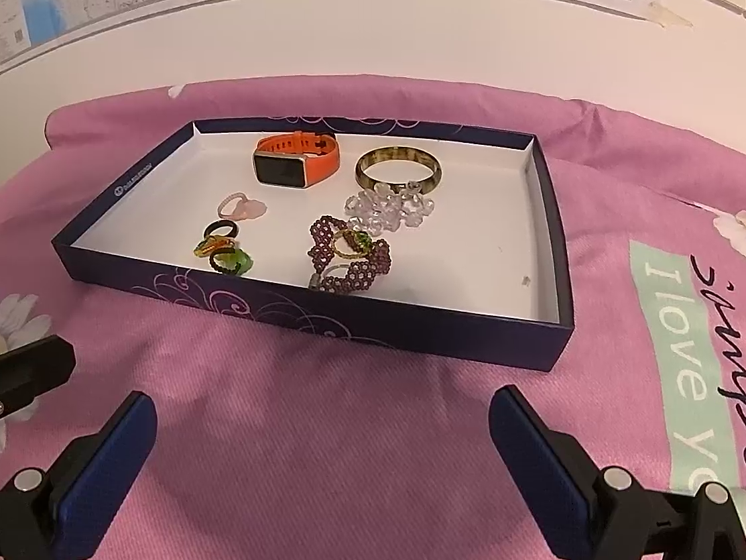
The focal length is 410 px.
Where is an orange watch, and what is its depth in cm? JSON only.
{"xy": [297, 159], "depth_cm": 27.5}
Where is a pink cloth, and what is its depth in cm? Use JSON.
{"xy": [324, 519], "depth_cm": 13.1}
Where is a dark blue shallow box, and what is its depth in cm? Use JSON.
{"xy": [476, 283], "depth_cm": 20.5}
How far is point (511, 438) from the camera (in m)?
0.092
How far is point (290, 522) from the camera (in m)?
0.131
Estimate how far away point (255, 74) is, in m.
0.399
